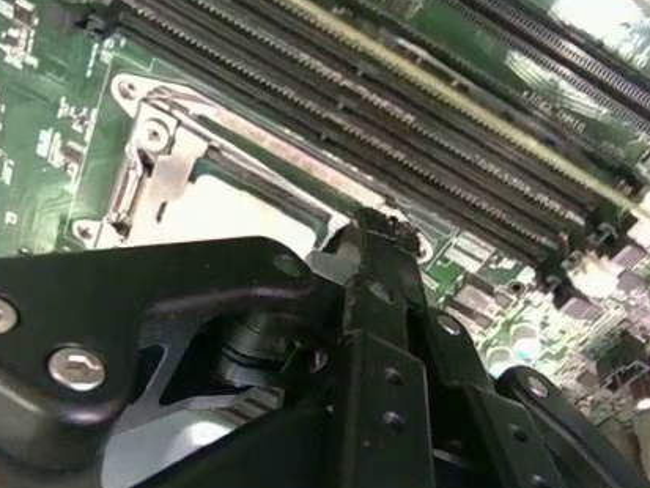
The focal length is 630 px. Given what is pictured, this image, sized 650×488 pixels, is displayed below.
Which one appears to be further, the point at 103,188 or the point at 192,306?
the point at 103,188

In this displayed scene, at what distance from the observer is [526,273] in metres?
0.183

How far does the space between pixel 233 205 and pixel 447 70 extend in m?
0.070

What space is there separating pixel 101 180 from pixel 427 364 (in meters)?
0.129

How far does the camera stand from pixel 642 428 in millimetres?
199

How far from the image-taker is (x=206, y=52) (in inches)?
6.48

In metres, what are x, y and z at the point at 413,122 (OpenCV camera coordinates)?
(0.023, -0.031, 0.163)

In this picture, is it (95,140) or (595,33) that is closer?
(595,33)

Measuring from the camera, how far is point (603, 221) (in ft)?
0.524

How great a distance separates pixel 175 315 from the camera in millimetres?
89

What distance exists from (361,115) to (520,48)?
1.69 inches

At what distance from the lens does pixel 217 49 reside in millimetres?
164

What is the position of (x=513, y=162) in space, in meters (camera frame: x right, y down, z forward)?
(0.049, -0.021, 0.163)

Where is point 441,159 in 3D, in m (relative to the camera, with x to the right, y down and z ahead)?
(0.031, -0.022, 0.167)

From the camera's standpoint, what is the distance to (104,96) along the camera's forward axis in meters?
0.180

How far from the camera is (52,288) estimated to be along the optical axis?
0.255 feet

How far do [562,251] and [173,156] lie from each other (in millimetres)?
110

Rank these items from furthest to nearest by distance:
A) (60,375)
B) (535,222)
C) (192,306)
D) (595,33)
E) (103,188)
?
(103,188) > (535,222) > (595,33) > (192,306) > (60,375)

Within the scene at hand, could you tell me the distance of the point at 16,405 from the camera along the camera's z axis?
6.4 centimetres

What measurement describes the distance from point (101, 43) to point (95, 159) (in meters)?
0.037

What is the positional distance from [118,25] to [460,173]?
0.096 metres

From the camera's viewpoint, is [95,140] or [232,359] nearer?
[232,359]

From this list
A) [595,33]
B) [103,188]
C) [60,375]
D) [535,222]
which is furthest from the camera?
[103,188]
